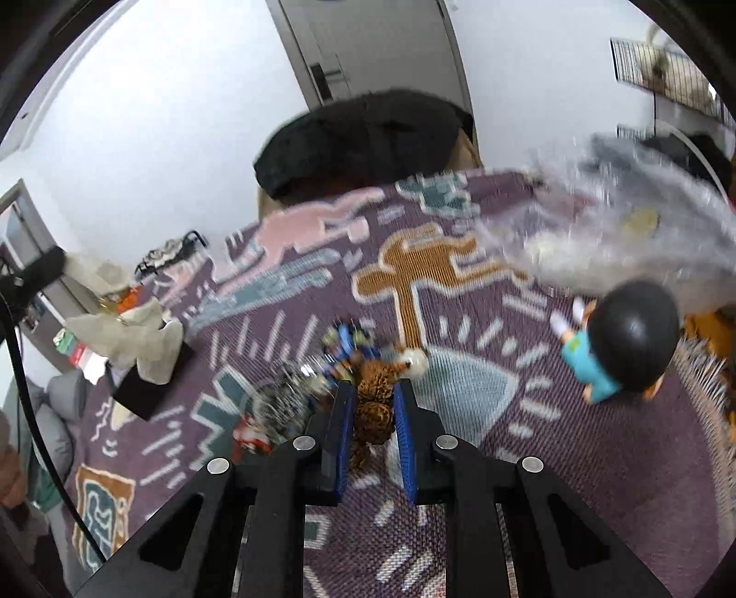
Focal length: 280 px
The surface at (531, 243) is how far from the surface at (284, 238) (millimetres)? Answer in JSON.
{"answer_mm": 345}
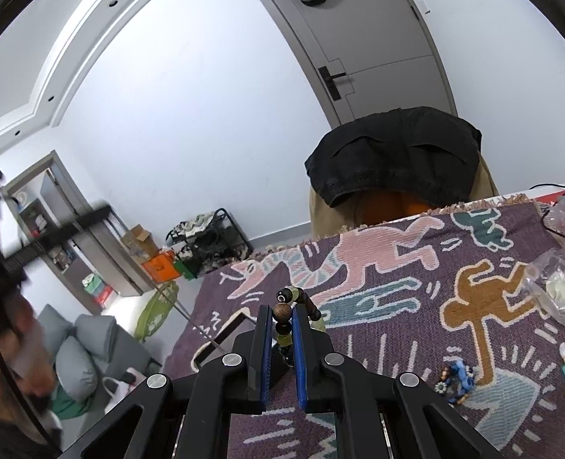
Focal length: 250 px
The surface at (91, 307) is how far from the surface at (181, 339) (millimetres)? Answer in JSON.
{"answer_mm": 3366}
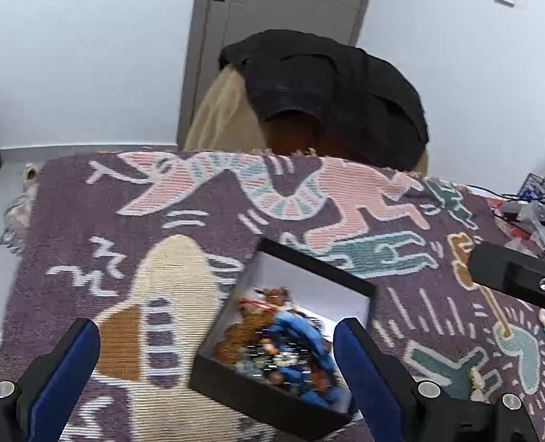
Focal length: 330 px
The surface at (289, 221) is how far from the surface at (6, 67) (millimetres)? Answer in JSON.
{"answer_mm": 1597}
